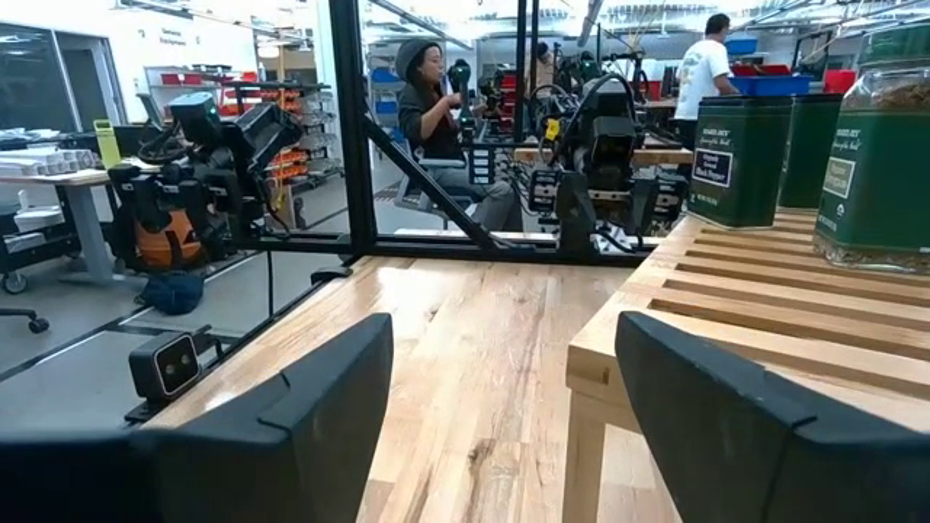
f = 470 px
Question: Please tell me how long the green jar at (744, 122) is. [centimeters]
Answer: 8

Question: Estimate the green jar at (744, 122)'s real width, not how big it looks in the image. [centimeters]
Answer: 5

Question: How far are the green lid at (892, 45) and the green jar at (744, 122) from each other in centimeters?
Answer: 8

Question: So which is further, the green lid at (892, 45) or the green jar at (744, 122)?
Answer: green jar

